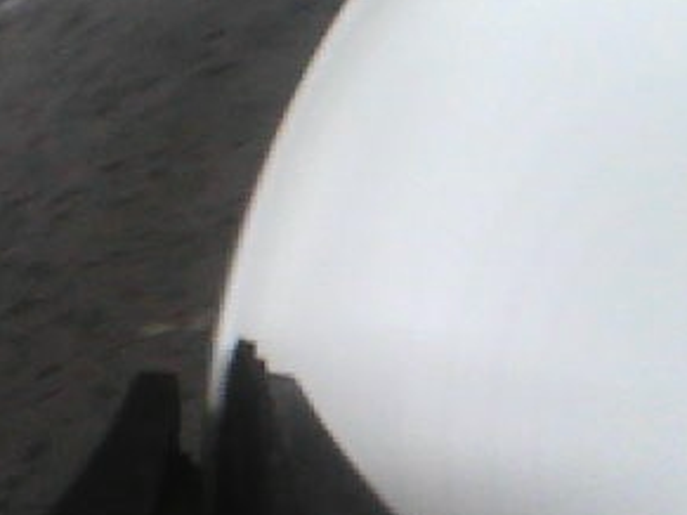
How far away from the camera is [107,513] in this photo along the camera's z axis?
0.298 ft

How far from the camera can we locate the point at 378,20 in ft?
0.535

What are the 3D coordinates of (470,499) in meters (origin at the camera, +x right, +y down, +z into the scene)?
(0.018, 0.035, 0.172)

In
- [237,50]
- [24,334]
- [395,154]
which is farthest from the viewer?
[237,50]

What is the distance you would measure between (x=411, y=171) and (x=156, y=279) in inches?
2.20

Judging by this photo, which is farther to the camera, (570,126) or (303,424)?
(570,126)

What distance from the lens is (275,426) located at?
0.108m

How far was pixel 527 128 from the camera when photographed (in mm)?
172

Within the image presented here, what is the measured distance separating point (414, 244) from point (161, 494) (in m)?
0.077

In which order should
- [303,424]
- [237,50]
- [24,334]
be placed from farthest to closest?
[237,50], [24,334], [303,424]

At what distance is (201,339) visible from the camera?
20.1 cm

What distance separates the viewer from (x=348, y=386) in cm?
16.3

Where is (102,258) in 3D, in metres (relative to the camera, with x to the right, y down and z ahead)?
(-0.041, 0.000, 0.196)

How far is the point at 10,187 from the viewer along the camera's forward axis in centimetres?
19.1

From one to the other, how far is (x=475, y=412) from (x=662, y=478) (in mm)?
33

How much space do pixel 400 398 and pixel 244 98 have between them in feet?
0.235

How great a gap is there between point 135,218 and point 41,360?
2.9cm

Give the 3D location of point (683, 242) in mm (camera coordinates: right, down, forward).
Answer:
(50, -3, 181)

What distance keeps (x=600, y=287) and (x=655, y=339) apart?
0.012 metres

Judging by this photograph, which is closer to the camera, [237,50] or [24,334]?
[24,334]

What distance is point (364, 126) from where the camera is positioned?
163mm

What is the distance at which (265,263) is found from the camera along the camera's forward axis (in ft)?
0.515

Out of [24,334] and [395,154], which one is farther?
[24,334]
